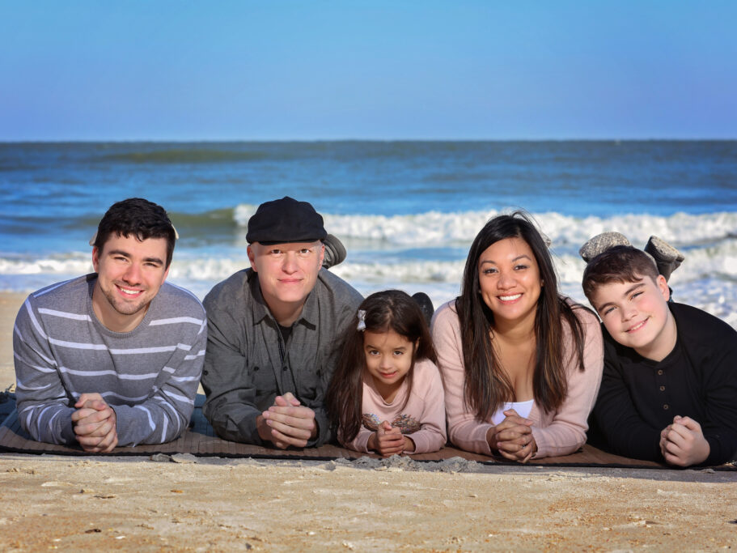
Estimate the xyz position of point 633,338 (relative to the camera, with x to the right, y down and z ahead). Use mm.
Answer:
(1246, 292, 3835)

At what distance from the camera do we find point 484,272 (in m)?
3.91

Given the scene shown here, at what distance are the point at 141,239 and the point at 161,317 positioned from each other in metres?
0.41

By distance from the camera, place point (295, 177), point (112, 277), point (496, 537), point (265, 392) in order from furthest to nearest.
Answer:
1. point (295, 177)
2. point (265, 392)
3. point (112, 277)
4. point (496, 537)

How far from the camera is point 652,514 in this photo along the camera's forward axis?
284 cm

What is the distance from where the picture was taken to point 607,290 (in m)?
3.86

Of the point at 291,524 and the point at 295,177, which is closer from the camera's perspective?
the point at 291,524

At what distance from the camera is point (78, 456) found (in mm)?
3610

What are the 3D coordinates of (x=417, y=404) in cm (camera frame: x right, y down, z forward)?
(24, 62, 401)

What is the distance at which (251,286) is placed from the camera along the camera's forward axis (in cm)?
428

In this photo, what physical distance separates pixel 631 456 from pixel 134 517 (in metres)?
2.45

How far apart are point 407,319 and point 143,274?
4.11 feet

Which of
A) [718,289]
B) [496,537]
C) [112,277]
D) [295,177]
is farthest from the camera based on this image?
[295,177]

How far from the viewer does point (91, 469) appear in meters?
3.21

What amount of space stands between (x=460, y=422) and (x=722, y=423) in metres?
1.23

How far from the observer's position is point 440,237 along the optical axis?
17.3m

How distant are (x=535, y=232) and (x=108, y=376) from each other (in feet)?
7.01

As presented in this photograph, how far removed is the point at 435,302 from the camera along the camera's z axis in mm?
9723

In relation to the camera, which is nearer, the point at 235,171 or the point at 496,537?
the point at 496,537

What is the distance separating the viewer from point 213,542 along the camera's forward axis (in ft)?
7.82

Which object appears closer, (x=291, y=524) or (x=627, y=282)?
(x=291, y=524)

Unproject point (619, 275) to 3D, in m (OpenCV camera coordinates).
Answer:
(1.18, 0.00, 3.84)

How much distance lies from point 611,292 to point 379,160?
32.0 meters
